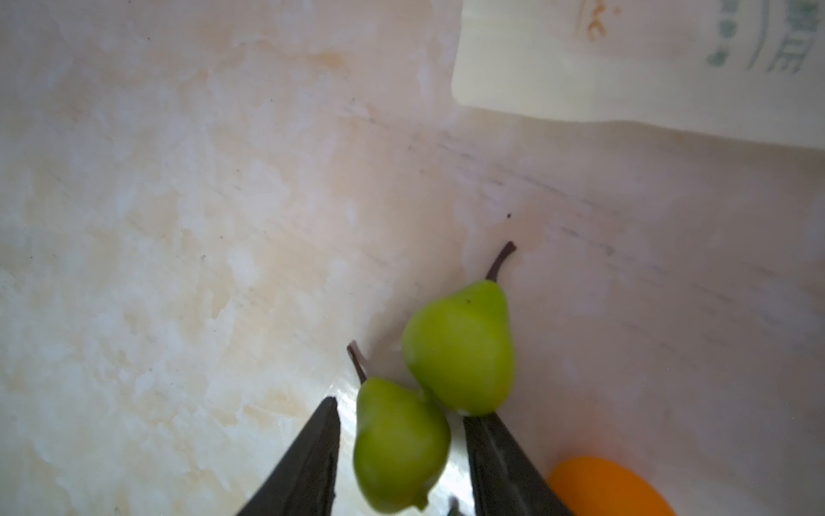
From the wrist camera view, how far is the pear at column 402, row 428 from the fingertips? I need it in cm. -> 1.2 cm
